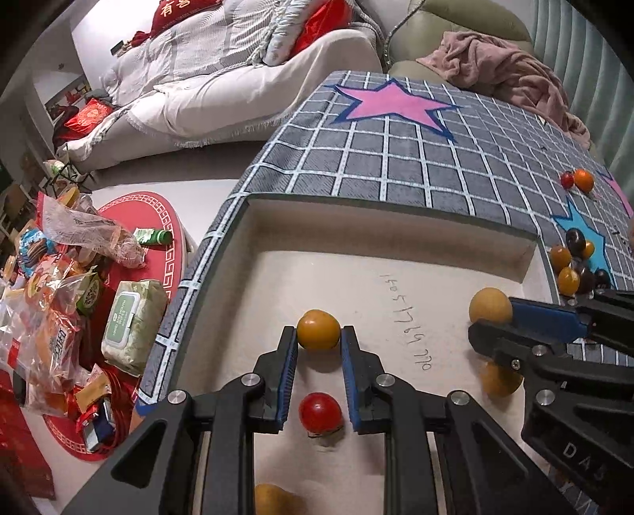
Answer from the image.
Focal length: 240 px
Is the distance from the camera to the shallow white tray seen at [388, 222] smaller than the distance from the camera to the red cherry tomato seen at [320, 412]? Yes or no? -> No.
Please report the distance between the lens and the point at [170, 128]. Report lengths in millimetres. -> Approx. 898mm.
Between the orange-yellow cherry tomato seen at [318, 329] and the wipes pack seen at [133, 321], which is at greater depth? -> The wipes pack.
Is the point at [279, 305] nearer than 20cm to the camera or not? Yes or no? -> Yes.
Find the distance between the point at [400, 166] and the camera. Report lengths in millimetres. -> Approx. 205mm.
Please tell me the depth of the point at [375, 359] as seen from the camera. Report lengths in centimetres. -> Approx. 9.2cm.
